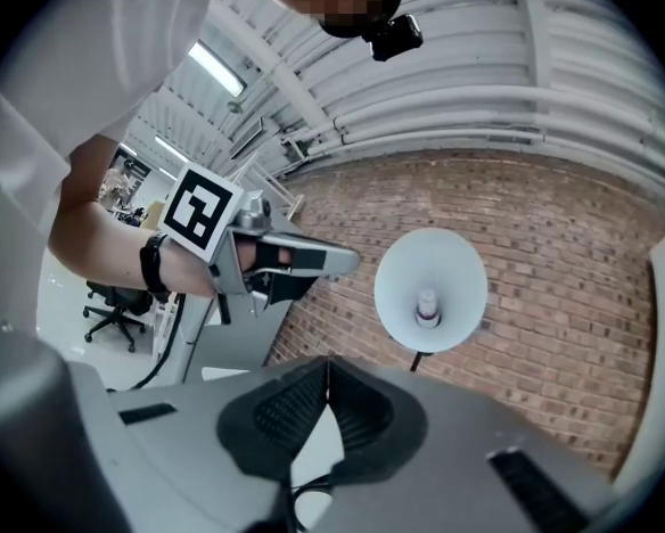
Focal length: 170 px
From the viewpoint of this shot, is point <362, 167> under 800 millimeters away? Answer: no
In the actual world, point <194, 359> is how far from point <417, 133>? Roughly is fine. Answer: about 1994 millimeters
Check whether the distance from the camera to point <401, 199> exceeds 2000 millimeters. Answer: no
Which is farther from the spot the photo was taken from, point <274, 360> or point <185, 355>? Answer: point <274, 360>
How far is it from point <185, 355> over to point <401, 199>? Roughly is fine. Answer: about 1549 millimeters
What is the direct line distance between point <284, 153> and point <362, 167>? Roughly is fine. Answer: about 1095 millimeters
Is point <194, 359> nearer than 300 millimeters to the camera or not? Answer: no
